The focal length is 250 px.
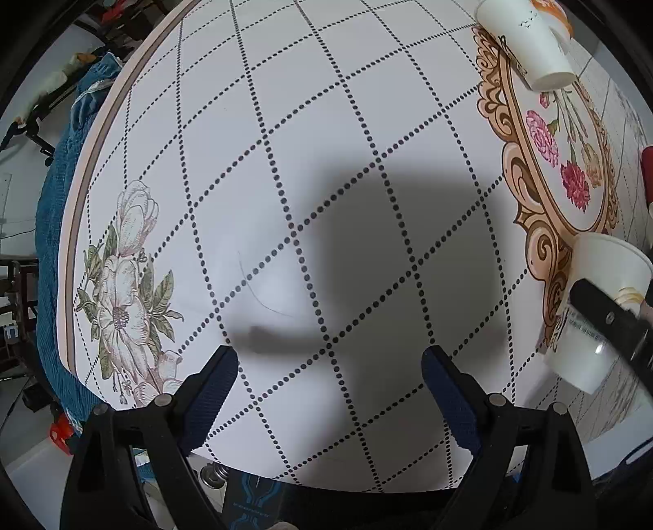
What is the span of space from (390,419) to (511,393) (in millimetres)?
122

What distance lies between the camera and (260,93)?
0.16 meters

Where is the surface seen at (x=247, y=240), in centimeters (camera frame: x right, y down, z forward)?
(-5.6, -2.5, 16.6)

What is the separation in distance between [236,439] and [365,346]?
145 mm

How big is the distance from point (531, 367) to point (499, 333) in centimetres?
6.5

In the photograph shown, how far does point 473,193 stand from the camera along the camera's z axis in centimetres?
16.0

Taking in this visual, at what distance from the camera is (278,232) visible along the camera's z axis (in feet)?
0.54

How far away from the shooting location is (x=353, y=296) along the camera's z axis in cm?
16.6

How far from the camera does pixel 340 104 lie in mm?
158

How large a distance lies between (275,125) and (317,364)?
0.18m

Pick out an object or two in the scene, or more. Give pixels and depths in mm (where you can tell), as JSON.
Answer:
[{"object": "floral medallion", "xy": [567, 163]}, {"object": "white dotted-grid tablecloth", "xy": [326, 163], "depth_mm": 161}, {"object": "teal cloth", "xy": [61, 184]}, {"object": "printed flower", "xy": [126, 277], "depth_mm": 170}]

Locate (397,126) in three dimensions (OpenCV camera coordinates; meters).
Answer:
(0.051, -0.113, 0.158)

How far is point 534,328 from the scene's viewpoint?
165mm

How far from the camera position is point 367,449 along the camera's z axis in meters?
0.17

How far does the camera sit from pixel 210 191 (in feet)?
0.54
